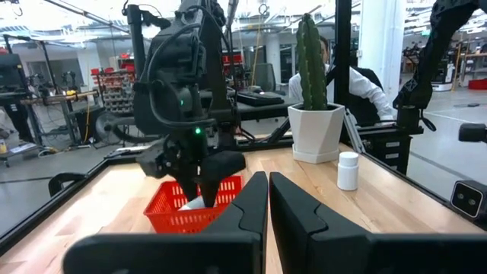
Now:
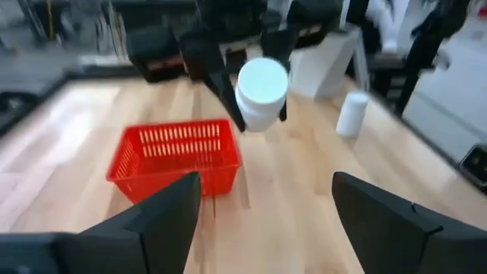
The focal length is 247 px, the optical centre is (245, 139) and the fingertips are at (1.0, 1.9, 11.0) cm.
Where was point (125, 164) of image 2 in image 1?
[159, 207]
